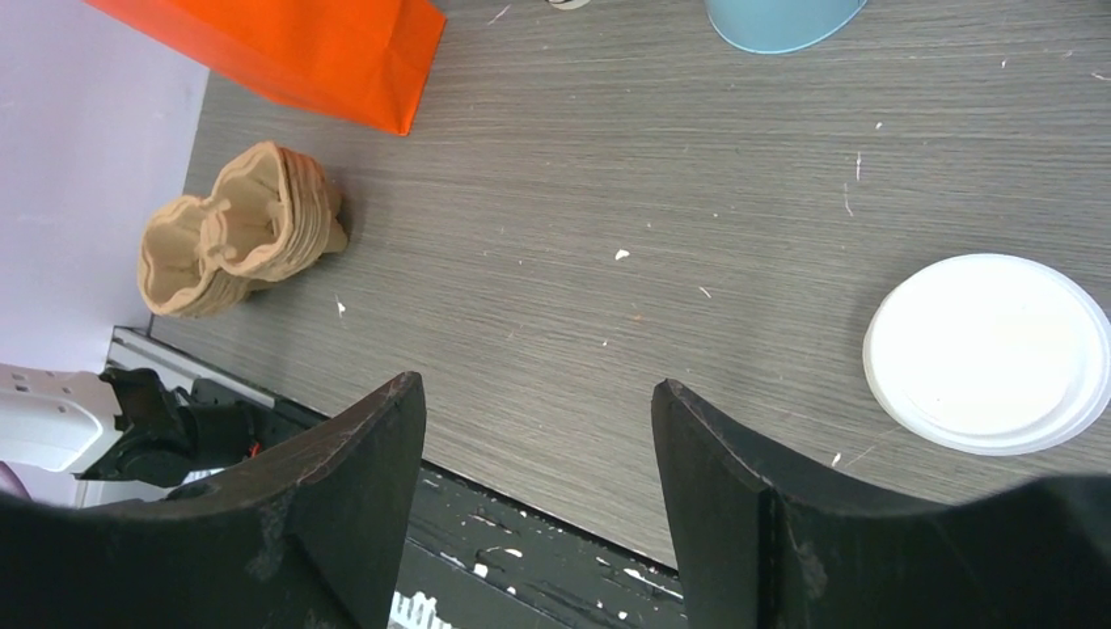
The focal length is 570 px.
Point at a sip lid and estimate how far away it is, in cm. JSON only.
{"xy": [989, 333], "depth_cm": 25.9}
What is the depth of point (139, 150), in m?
0.706
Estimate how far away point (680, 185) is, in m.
0.381
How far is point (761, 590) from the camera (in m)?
0.076
